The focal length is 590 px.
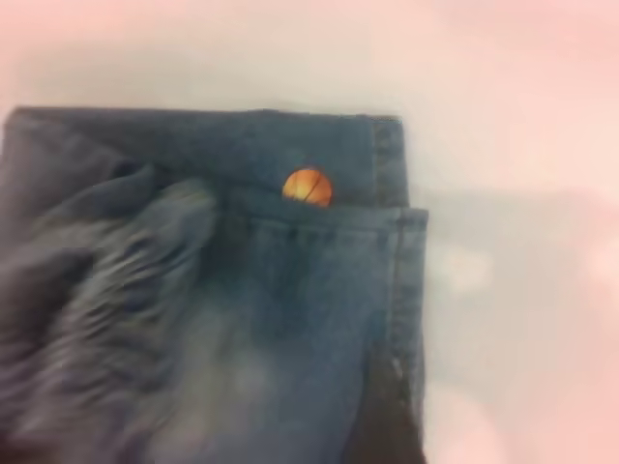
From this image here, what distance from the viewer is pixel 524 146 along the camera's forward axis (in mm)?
339

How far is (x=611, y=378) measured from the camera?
0.329 meters

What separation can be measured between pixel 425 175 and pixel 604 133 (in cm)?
10.2

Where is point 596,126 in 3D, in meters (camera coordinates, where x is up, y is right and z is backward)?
(0.063, 0.165, -0.335)

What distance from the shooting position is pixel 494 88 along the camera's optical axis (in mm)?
343

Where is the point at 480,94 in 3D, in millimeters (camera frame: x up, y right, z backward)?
(83, 102, -344)

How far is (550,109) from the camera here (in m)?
0.339

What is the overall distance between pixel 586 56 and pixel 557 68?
1.7 centimetres

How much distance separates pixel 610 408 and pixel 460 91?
0.197 meters

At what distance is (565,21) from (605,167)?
88 millimetres

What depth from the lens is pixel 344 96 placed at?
1.154 feet

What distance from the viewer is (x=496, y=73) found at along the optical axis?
0.343 m

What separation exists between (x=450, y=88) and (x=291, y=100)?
9.3 centimetres

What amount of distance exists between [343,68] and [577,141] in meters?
0.141

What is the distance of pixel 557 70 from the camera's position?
34.0cm

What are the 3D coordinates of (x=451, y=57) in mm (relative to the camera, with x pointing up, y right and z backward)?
(105, 86, -347)

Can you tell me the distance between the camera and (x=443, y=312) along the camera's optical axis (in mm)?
338

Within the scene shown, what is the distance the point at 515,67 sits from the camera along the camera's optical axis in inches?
13.48
